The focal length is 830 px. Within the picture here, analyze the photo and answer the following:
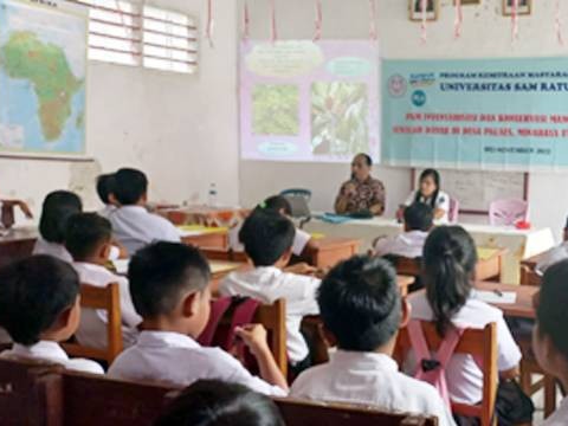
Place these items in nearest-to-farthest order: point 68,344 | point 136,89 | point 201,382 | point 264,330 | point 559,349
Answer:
point 201,382, point 559,349, point 264,330, point 68,344, point 136,89

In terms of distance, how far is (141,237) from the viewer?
13.5ft

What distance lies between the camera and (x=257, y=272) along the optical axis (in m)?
2.81

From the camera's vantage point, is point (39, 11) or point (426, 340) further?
point (39, 11)

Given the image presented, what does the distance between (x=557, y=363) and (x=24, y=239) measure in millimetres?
3738

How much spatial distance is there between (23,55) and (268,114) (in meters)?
2.53

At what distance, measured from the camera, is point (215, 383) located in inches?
33.8

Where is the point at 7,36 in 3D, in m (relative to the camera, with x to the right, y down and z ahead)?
(-1.88, -1.21, 5.76)

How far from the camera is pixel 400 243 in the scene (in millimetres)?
3878

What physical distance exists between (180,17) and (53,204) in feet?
12.8

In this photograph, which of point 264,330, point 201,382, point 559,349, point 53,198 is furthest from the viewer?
point 53,198

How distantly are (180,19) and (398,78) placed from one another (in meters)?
1.95

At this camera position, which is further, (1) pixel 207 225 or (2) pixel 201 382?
(1) pixel 207 225

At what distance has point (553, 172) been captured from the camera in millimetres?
6572

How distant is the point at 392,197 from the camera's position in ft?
23.9

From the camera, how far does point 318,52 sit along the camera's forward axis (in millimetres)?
7416

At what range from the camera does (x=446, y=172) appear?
698 cm

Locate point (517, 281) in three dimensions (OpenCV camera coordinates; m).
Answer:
(1.47, 0.43, 5.21)

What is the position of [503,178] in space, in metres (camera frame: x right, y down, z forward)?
(1.80, -0.29, 6.77)

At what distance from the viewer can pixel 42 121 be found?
6.07 m

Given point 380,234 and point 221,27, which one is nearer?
point 380,234

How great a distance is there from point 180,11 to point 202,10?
1.06 feet

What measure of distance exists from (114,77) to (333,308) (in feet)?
17.1
